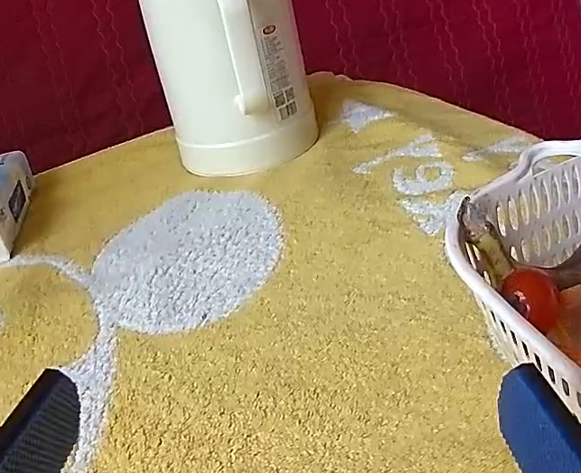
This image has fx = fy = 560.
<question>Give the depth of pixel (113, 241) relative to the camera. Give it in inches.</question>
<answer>15.6 in</answer>
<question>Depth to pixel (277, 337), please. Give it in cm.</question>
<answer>27.9 cm</answer>
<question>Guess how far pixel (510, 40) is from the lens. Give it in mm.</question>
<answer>1043 mm</answer>
